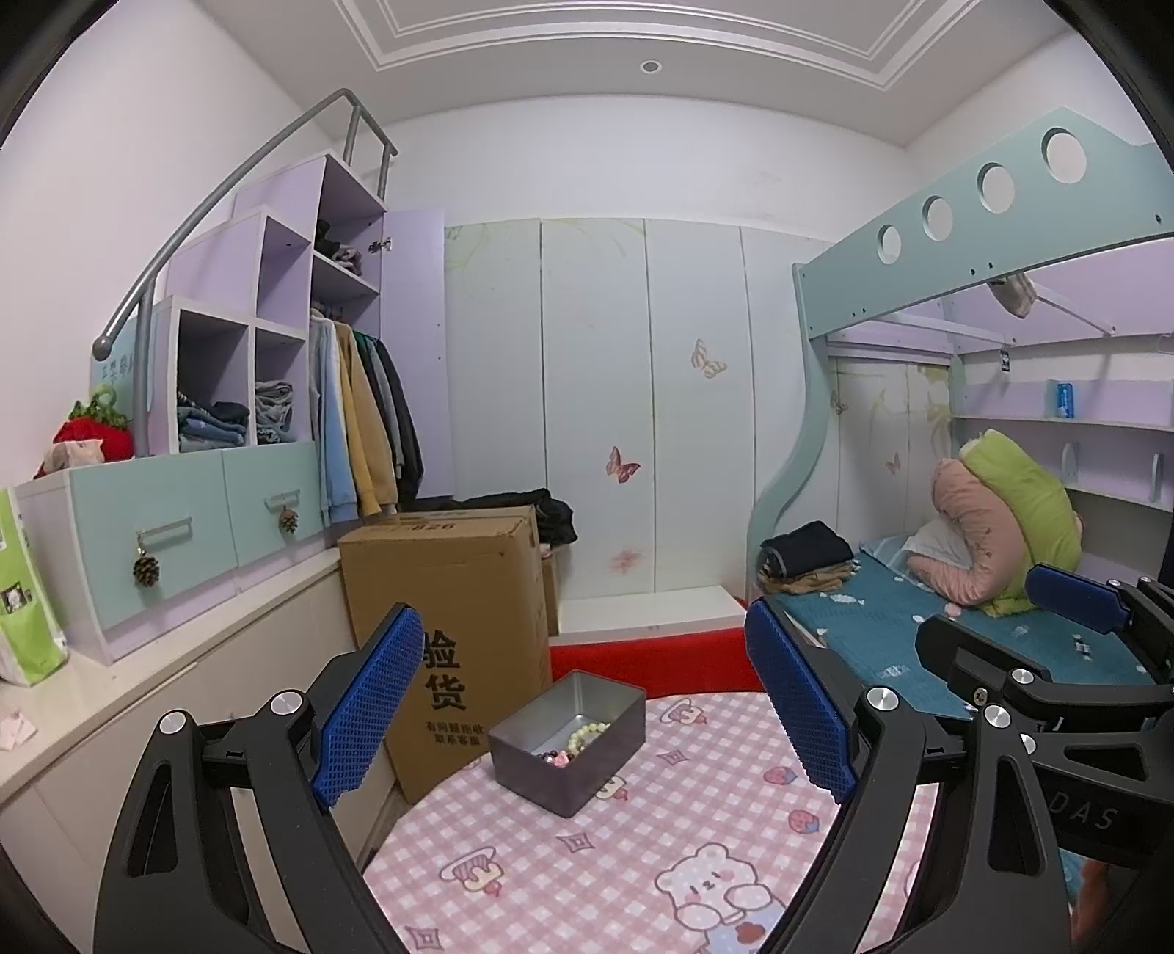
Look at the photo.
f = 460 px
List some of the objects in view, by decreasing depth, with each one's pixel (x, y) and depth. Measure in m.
- folded dark clothing: [814, 546]; 1.455 m
- black garment: [409, 483]; 1.435 m
- black garment: [554, 516]; 1.417 m
- brown cardboard box: [549, 567]; 1.366 m
- hanging jacket: [368, 431]; 1.157 m
- brown cardboard box: [474, 580]; 0.940 m
- folded dark clothing: [227, 412]; 0.730 m
- beaded bracelet: [582, 737]; 0.438 m
- gray rectangular box: [516, 744]; 0.403 m

